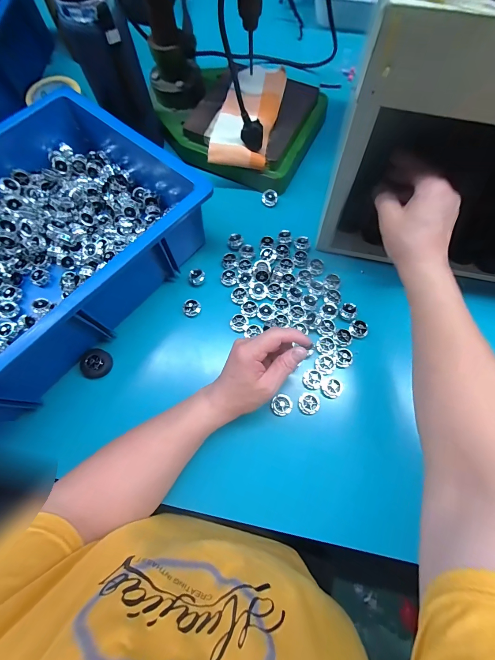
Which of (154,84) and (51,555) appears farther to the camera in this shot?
(154,84)

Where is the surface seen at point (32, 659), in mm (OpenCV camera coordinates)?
(-124, 190, 165)

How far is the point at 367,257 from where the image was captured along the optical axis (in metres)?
0.432

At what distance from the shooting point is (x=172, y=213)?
0.351 metres

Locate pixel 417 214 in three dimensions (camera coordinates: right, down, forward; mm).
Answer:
(171, -117, 289)

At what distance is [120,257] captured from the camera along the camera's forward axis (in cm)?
32.8

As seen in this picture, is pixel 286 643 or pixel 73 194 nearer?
pixel 286 643

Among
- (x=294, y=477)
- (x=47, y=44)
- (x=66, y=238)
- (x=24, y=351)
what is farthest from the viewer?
(x=47, y=44)

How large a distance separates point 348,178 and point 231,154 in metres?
0.217

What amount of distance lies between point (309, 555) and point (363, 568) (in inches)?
3.42

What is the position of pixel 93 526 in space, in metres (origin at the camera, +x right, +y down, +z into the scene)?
(-0.151, 0.193, 0.282)

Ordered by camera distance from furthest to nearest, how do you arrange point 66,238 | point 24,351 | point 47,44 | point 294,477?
point 47,44 > point 66,238 > point 294,477 > point 24,351

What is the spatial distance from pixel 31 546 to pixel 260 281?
375mm

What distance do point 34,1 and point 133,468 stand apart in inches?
37.73

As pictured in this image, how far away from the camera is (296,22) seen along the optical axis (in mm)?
657

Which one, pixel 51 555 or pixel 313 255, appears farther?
pixel 313 255

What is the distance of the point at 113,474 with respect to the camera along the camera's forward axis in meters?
0.301

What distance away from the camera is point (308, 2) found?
668 mm

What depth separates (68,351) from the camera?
0.377 meters

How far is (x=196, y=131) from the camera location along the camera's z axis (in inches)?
19.86

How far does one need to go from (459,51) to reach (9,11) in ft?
2.796

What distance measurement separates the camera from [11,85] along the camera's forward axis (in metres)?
0.625

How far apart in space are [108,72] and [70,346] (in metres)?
0.389
